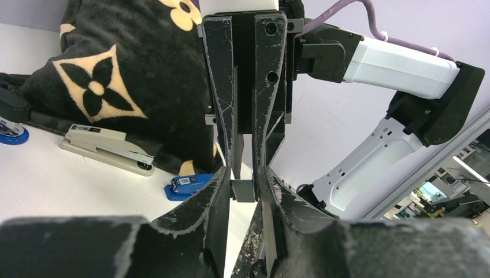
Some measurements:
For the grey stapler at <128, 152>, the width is 5.7 centimetres.
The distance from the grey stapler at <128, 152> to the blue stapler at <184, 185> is 11.3 centimetres.
